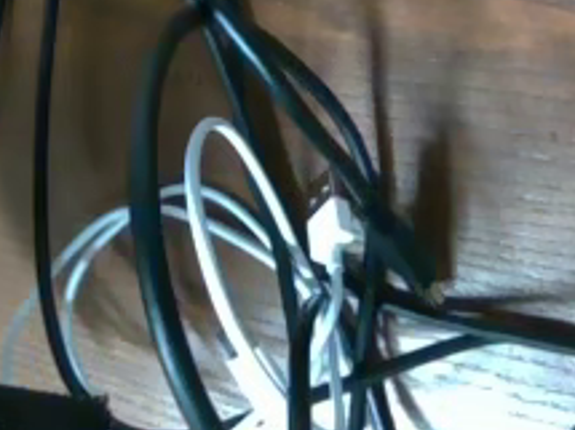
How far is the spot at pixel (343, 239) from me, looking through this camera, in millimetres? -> Roughly 248 millimetres
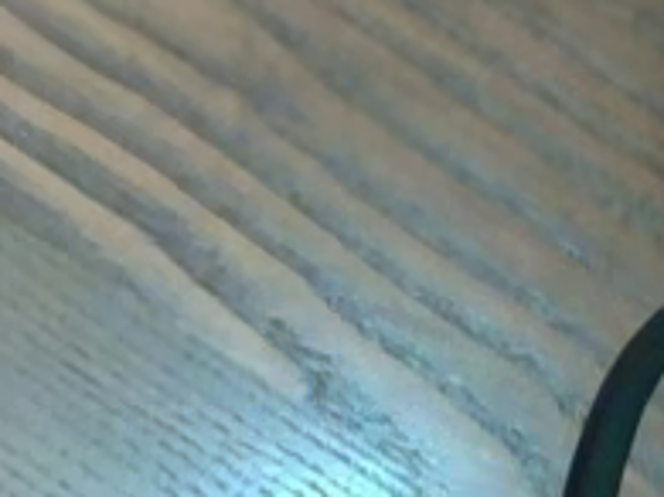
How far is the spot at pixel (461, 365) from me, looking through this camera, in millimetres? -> Roughly 198 millimetres
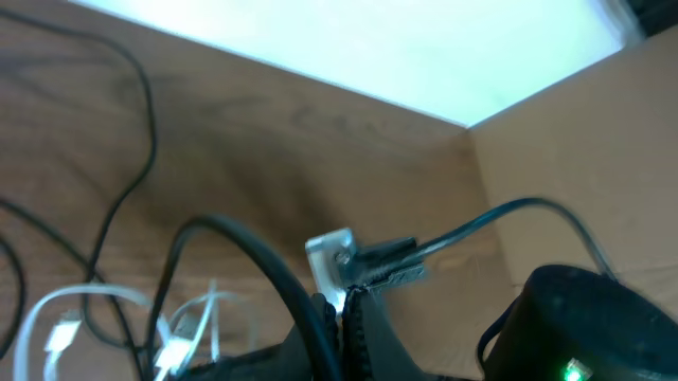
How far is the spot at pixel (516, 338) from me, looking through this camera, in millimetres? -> Roughly 140 millimetres
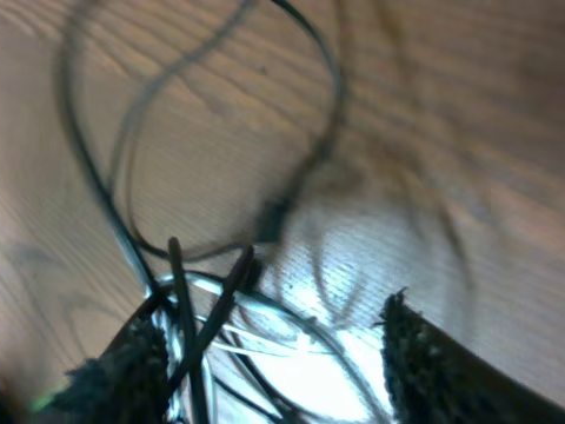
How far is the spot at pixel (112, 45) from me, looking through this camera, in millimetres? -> Roughly 297 millimetres
